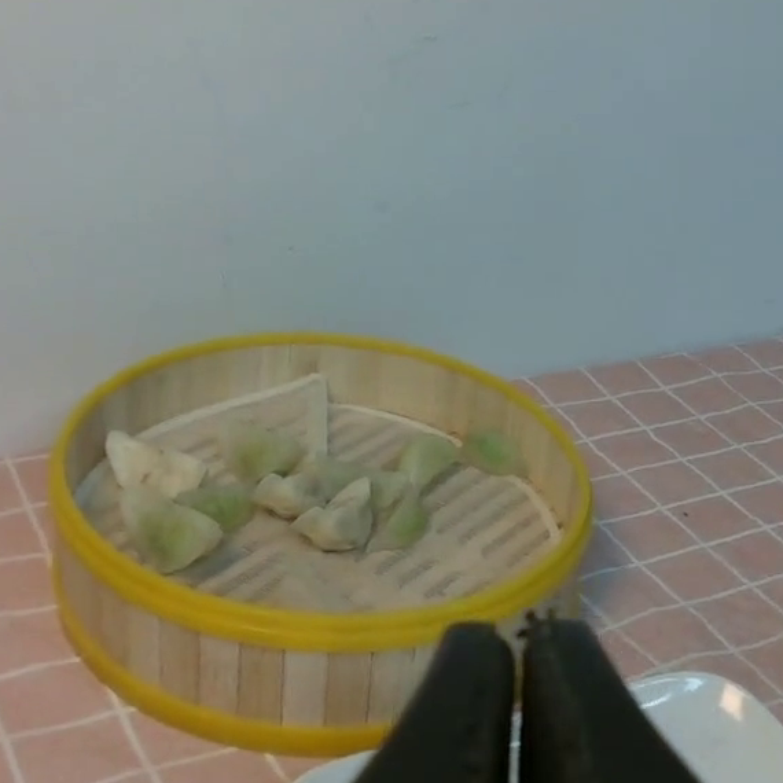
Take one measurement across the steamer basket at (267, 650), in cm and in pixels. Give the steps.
Real span ≈ 23.2 cm
Edge pixels: (57, 544), (584, 544)
Apparent span = 584 - 57 = 527 px
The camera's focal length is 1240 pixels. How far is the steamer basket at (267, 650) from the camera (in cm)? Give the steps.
Distance = focal length * real span / apparent span = 1240 * 23.2 / 527 = 54.6 cm
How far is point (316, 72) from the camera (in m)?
0.661
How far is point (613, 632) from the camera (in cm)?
62.2
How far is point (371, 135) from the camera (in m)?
0.699
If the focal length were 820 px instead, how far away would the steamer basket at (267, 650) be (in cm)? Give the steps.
Distance = focal length * real span / apparent span = 820 * 23.2 / 527 = 36.1 cm
